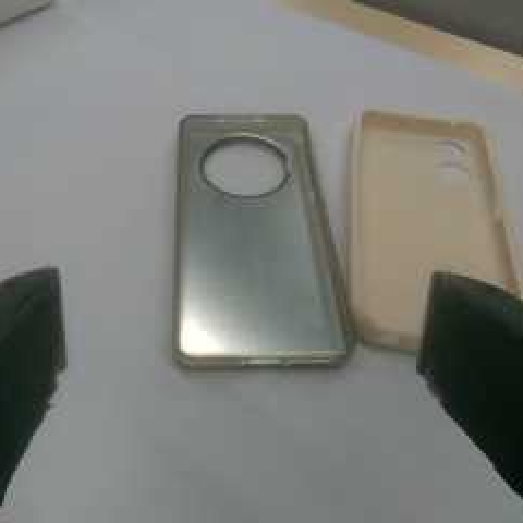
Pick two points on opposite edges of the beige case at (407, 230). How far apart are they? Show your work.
Real span ≈ 8.0 cm
Opposite edges: (351, 230), (511, 230)
Apparent span = 511 − 351 = 160 px
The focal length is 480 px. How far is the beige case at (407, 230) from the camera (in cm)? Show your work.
Depth = focal length × real span ÷ apparent span = 480 × 8.0 ÷ 160 = 24.0 cm
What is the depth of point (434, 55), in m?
0.398
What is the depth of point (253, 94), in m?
0.329
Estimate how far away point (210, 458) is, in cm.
18.1
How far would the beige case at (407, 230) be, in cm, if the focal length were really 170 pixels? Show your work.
Depth = focal length × real span ÷ apparent span = 170 × 8.0 ÷ 160 = 8.5 cm
